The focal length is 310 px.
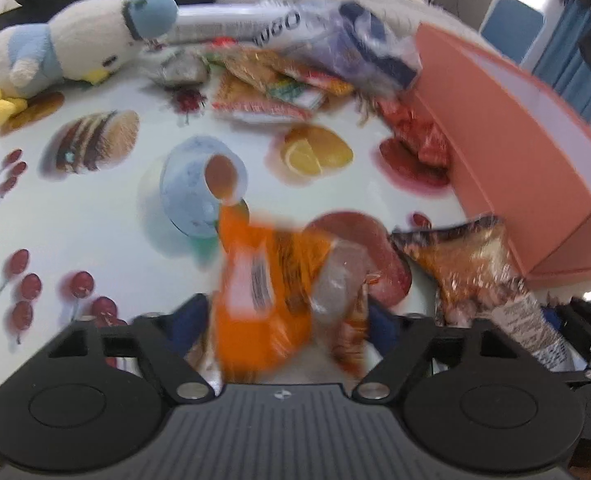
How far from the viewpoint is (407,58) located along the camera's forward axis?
1.084ft

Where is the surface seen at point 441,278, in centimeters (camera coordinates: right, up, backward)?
(10.1, -2.7, -19.4)

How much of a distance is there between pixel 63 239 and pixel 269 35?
38.3 cm

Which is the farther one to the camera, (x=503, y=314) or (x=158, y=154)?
(x=158, y=154)

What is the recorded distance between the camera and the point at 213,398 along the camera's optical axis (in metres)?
0.059

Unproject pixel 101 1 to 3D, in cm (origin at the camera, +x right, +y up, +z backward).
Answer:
(-21.7, 26.8, -21.3)

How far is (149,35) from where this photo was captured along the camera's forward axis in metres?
0.270

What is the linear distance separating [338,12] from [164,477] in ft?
1.457

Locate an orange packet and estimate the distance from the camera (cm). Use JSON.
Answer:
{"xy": [260, 291], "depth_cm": 14.2}

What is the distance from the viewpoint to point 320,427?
1.99 inches

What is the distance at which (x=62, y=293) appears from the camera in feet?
0.492

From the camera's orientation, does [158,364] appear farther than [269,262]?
No

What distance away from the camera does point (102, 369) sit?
0.059m

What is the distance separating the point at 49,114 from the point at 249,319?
1.087 ft

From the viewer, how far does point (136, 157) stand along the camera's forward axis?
231 millimetres

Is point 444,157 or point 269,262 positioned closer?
point 269,262

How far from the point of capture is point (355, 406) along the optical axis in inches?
2.23

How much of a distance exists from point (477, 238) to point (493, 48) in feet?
2.963
